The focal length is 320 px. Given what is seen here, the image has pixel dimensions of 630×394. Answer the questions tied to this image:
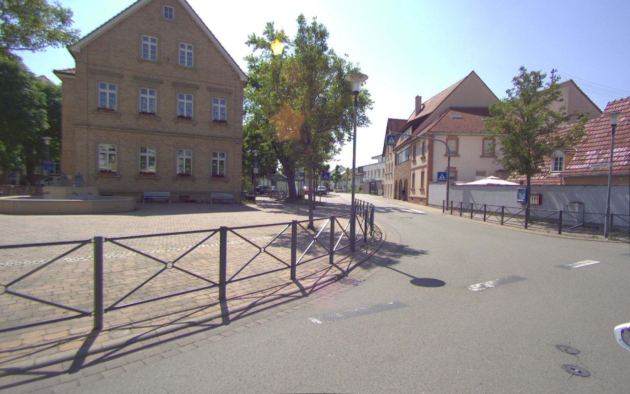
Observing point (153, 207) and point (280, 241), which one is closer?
point (280, 241)

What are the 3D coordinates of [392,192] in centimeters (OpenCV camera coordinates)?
(1194, -104, 5154)

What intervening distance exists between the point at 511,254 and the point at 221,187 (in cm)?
2191

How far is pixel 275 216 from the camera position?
51.2ft

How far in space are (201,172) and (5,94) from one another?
20.5m

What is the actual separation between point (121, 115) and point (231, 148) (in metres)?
7.79

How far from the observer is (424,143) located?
33401 millimetres

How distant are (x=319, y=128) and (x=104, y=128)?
706 inches

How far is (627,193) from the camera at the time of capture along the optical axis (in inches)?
540

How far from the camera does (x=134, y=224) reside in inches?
436

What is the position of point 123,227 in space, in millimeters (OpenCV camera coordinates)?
(-6245, 875, 10411)

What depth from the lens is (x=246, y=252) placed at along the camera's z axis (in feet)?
25.2

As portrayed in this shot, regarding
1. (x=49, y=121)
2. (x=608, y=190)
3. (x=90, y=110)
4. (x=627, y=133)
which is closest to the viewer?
(x=608, y=190)

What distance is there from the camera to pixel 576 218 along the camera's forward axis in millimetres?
15708

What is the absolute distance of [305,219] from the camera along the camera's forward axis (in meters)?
14.6

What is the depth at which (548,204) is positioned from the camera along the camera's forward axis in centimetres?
1745

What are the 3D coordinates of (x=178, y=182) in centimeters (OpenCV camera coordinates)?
(-1059, -121, 2457)

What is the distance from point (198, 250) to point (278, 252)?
191 cm

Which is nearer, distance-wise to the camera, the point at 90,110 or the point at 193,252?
the point at 193,252

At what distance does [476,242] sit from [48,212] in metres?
16.5

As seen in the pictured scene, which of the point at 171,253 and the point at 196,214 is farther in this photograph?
the point at 196,214

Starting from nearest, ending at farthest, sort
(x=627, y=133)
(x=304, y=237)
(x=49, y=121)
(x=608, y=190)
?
(x=304, y=237)
(x=608, y=190)
(x=627, y=133)
(x=49, y=121)

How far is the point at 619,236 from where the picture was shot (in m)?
12.3
